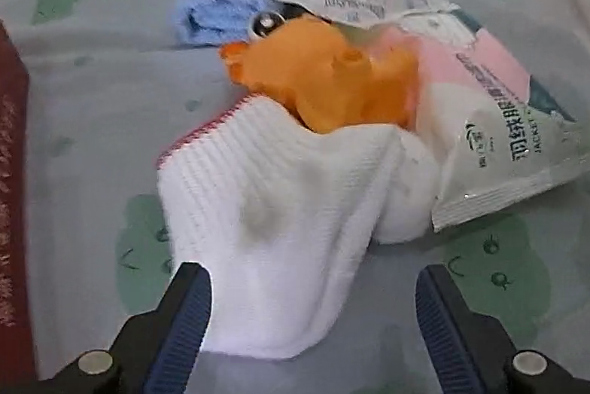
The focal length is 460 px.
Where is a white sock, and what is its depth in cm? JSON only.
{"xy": [272, 204], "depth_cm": 14.6}
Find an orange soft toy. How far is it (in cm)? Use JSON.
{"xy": [305, 65], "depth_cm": 18.1}
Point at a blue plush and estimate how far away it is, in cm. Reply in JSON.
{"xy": [213, 13], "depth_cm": 23.4}
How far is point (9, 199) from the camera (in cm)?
17.3
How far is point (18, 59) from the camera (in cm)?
22.6
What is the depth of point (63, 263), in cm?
17.1
